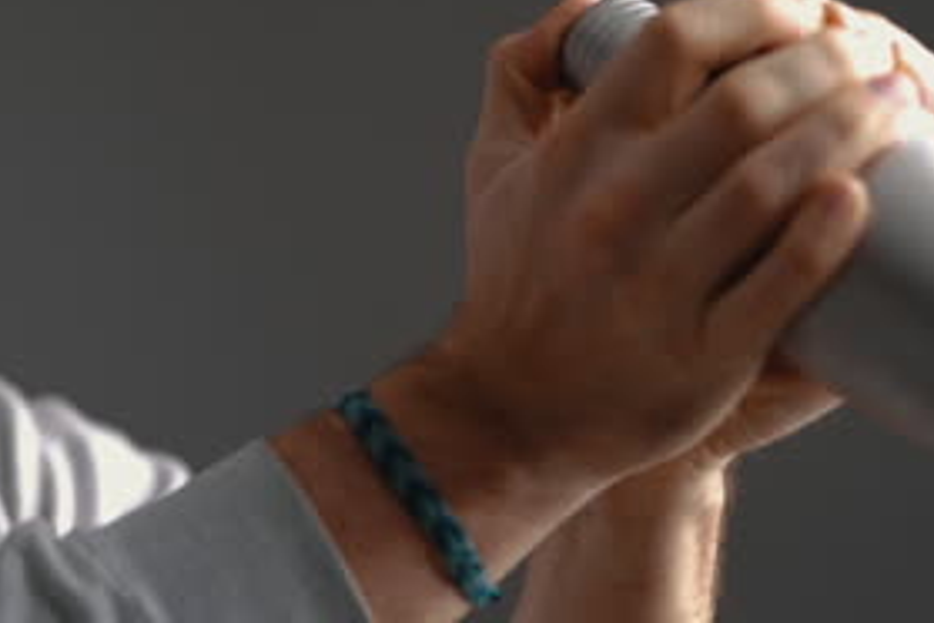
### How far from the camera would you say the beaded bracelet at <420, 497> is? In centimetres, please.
85.2 cm

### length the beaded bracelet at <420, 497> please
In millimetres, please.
75 mm

